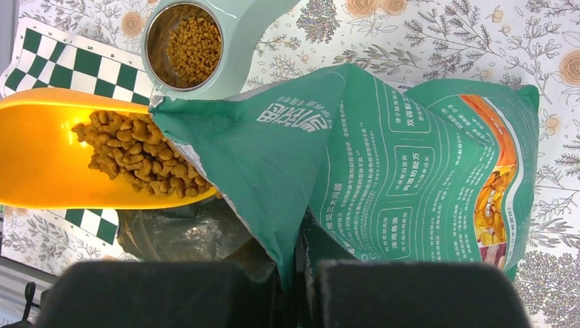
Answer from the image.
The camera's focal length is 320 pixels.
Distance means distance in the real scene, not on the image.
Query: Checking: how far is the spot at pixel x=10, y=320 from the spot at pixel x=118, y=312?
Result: 85.0 cm.
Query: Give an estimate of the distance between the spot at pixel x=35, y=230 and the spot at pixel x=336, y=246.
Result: 71.4 cm.
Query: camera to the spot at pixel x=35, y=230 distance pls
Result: 60.0 cm.
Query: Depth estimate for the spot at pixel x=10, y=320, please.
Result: 62.9 cm.
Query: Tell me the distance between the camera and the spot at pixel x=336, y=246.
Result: 8.9 cm.
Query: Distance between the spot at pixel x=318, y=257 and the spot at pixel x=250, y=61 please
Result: 42.0 cm.
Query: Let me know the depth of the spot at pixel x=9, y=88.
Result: 57.1 cm.
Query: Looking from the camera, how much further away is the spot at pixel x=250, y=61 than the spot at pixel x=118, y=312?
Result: 42.8 cm.
